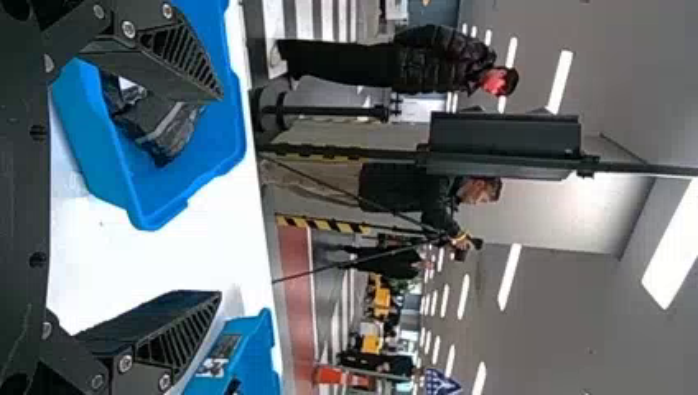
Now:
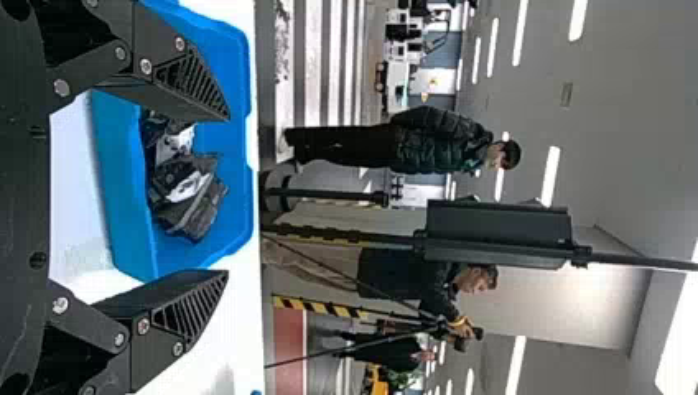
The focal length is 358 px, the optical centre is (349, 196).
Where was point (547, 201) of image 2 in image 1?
[554, 109]
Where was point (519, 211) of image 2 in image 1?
[526, 121]
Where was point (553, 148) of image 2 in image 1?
[566, 53]
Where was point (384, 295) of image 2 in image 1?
[386, 209]
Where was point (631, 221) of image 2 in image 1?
[640, 128]
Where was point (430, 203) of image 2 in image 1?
[433, 115]
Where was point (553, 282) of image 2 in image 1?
[554, 192]
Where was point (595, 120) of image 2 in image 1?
[615, 18]
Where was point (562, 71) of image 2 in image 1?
out of view
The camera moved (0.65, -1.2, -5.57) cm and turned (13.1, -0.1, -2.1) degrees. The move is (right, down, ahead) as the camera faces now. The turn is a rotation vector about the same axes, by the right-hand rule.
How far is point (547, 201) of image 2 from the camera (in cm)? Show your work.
Same point in image 1: (554, 109)
Lens distortion: small
With the camera's turn undone = (554, 109) rotated by (-13.1, 0.1, 2.1) degrees = (551, 200)
Parallax in x = 551 - 547 = 4 px, too small to triangulate
Estimated depth ≈ 427.6 cm
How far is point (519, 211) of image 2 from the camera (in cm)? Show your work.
Same point in image 1: (526, 121)
Lens distortion: small
With the camera's turn undone = (526, 121) rotated by (-13.1, 0.1, 2.1) degrees = (524, 210)
Parallax in x = 524 - 519 = 5 px, too small to triangulate
Estimated depth ≈ 184.1 cm
